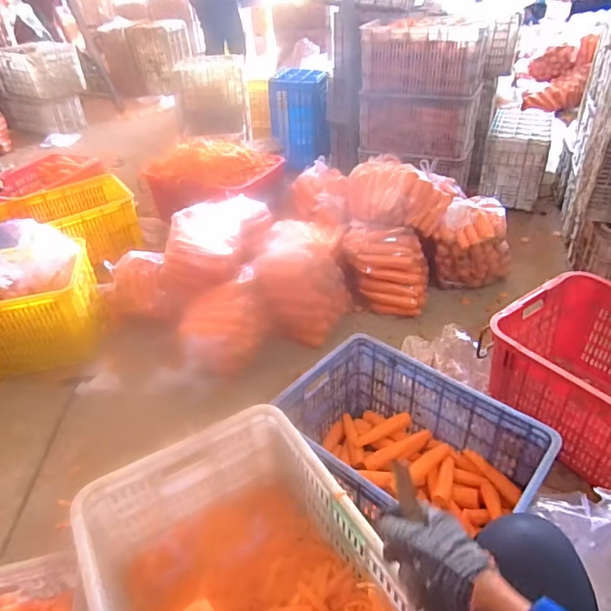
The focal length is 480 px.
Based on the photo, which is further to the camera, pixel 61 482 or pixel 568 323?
pixel 568 323

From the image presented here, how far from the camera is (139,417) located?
5.007ft

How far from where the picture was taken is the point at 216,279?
1632 millimetres

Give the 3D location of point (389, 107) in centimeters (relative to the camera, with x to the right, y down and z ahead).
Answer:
(40.5, -95.8, 232.8)

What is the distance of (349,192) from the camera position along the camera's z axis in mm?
1978

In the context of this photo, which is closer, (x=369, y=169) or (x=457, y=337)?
(x=457, y=337)

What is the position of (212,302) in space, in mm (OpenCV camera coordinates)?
(-314, -9, 1623)

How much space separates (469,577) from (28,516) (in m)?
1.179

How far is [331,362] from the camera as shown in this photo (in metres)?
1.209

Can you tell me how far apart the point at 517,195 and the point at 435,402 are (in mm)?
1655

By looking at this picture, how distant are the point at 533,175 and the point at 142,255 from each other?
188.6 cm

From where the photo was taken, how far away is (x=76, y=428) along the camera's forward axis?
148.3cm

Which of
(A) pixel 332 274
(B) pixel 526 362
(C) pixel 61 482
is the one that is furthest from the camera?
(A) pixel 332 274

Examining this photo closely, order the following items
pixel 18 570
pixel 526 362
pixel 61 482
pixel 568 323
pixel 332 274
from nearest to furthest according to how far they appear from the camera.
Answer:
pixel 18 570
pixel 526 362
pixel 61 482
pixel 568 323
pixel 332 274

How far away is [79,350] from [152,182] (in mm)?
1100

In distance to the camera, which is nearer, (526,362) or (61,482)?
(526,362)

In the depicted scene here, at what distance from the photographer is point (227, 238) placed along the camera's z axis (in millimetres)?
1709

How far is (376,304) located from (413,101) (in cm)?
110.0

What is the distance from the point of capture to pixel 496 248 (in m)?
1.777

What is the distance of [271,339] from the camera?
1650 mm

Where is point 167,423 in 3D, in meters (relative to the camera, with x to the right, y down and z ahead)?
(-0.443, 0.380, 1.551)

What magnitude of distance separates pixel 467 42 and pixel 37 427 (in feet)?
7.346

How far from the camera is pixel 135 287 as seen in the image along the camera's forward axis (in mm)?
1743
